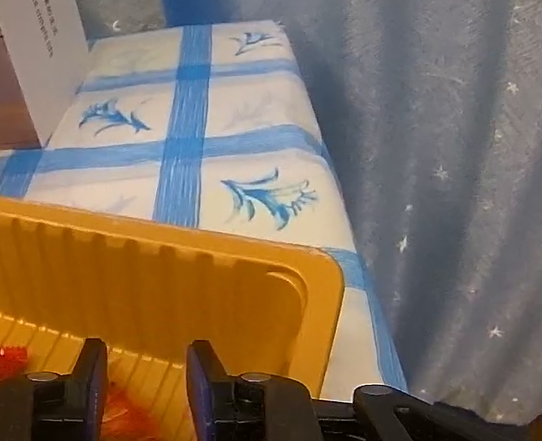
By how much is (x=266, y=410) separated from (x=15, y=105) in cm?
34.6

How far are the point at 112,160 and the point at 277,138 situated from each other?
11.4cm

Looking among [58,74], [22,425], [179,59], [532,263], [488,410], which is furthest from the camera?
[488,410]

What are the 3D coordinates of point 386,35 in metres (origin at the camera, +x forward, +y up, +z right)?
(0.505, 0.174, 0.117)

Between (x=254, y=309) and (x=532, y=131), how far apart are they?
404 millimetres

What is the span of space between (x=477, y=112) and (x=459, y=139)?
1.64 inches

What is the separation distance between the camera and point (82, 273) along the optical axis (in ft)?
0.77

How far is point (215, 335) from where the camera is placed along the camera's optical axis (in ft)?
0.76

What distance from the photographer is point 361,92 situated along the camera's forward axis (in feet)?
1.79

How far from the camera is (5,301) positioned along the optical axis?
26.1 cm

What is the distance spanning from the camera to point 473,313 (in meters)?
0.72

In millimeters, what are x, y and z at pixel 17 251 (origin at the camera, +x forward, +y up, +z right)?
(239, -15, -118)

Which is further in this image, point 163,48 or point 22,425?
point 163,48

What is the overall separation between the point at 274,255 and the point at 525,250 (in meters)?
0.56

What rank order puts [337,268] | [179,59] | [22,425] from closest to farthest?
[22,425]
[337,268]
[179,59]

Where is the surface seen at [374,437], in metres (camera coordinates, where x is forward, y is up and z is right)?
(0.080, -0.033, 0.017)

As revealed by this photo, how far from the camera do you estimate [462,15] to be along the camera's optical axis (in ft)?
1.56

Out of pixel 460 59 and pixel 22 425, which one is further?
pixel 460 59

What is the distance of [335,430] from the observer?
9.0cm

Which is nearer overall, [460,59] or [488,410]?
[460,59]

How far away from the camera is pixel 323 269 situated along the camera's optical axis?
0.20m

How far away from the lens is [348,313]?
0.27m

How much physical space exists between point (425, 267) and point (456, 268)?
49 millimetres
